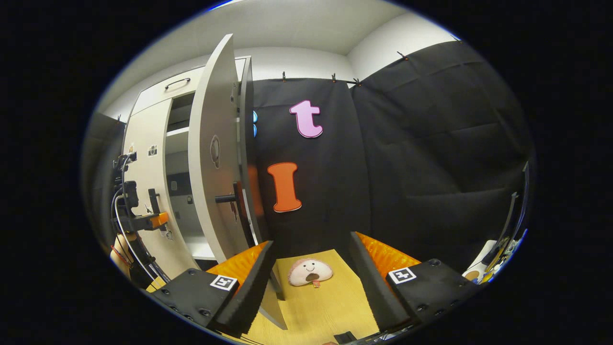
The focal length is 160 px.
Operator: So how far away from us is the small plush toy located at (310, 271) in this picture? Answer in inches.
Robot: ~15.9 in.
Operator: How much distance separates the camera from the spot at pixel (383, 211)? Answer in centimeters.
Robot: ~83.8 cm.
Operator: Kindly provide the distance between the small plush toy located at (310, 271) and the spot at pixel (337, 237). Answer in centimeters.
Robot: ~47.8 cm.
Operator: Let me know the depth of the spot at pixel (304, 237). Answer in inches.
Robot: ~30.4 in.
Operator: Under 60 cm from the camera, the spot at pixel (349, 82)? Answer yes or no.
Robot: No.
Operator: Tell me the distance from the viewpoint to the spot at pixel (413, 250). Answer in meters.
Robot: ~0.627 m.
